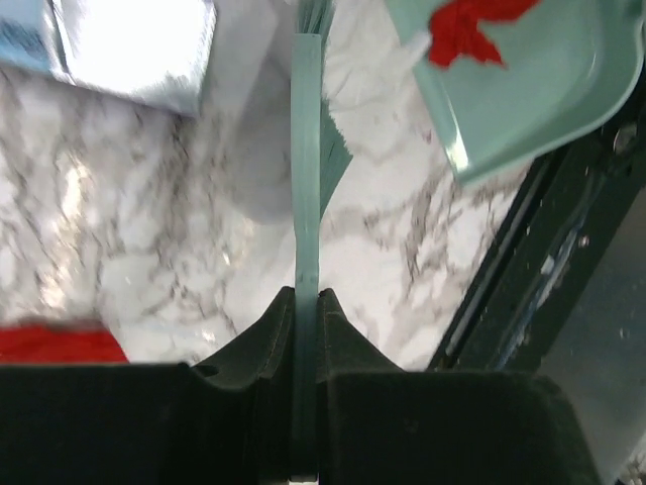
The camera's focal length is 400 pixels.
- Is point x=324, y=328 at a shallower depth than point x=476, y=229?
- Yes
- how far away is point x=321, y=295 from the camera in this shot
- 0.130 m
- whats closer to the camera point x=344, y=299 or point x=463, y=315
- Point x=344, y=299
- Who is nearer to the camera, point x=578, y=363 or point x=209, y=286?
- Point x=209, y=286
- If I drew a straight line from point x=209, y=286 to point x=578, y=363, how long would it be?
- 0.449 m
